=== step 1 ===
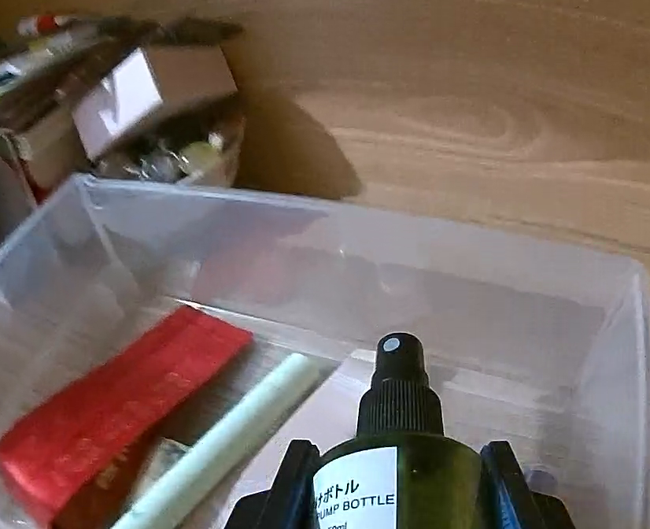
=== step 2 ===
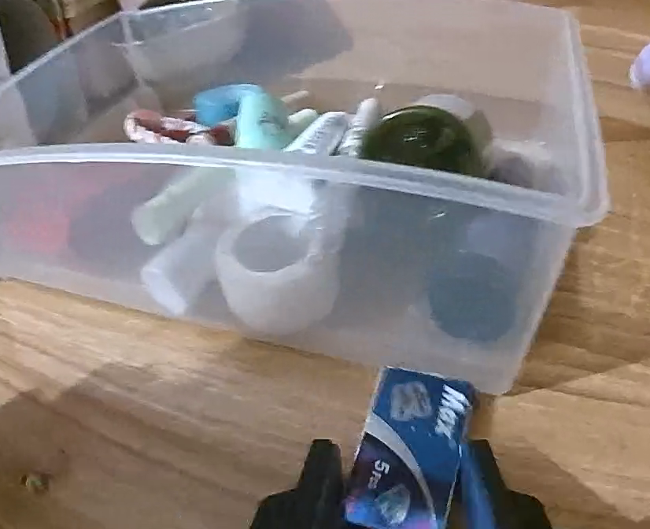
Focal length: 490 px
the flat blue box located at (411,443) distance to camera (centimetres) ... 12
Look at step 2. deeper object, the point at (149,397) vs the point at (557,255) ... point at (149,397)
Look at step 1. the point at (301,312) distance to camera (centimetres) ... 22
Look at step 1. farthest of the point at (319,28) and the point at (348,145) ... point at (348,145)
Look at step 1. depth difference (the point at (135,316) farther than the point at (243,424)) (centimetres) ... 8
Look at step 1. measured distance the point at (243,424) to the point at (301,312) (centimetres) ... 6
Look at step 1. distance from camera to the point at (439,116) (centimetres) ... 25
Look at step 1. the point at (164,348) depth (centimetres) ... 22
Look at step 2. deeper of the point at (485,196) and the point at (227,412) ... point at (227,412)
